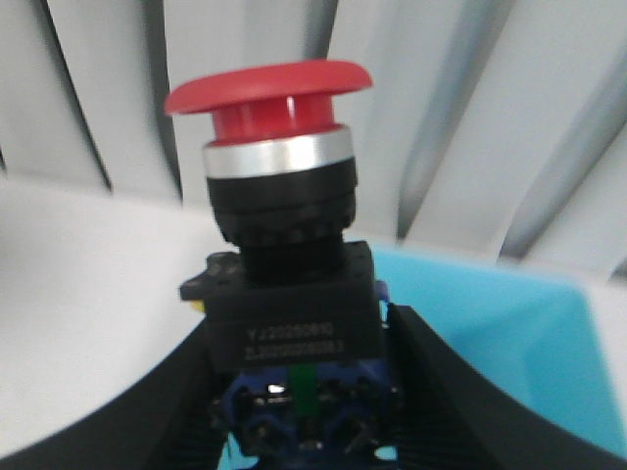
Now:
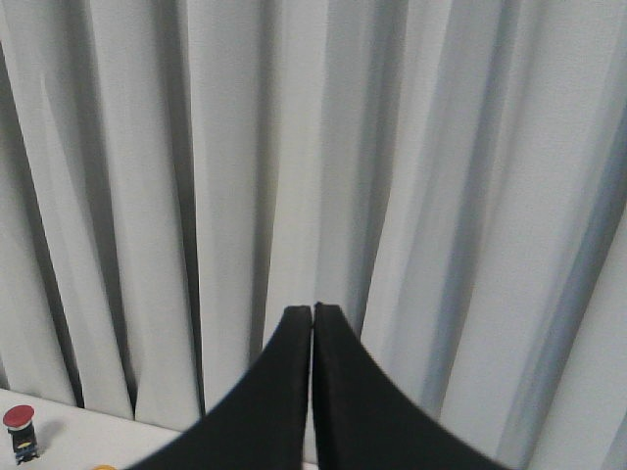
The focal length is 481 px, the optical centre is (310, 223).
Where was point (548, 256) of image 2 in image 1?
out of view
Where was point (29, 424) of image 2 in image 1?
out of view
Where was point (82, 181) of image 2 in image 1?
out of view
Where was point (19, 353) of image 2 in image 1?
out of view
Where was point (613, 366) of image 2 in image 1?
out of view
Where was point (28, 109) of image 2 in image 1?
out of view
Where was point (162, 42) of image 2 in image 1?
out of view
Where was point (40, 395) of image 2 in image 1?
out of view
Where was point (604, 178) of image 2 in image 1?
out of view
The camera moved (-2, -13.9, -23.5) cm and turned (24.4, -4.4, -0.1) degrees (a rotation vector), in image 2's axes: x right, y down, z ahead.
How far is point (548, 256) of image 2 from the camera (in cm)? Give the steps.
Same point in image 1: out of view, so can't triangulate
Estimated depth ≈ 50.1 cm
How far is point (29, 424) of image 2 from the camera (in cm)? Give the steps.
Same point in image 1: out of view, so can't triangulate
Estimated depth ≈ 68.0 cm
